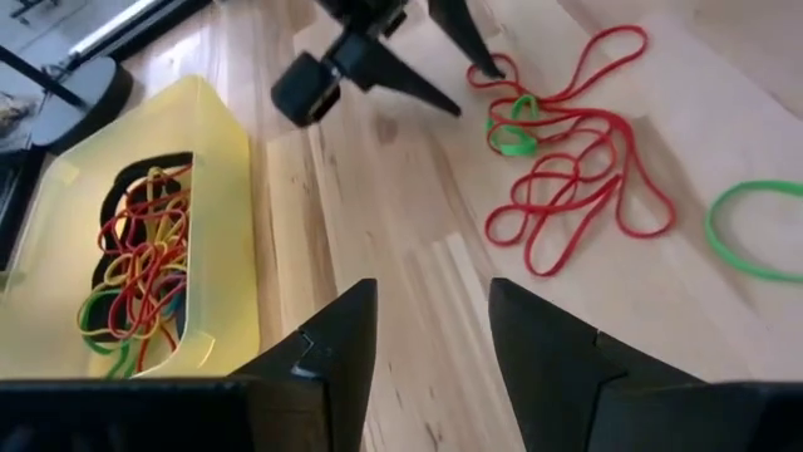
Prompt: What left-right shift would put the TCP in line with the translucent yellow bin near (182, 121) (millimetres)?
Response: left by 210 mm

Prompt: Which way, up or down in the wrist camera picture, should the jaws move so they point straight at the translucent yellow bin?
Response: up

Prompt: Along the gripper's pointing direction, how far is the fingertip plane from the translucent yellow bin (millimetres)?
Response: 276 mm

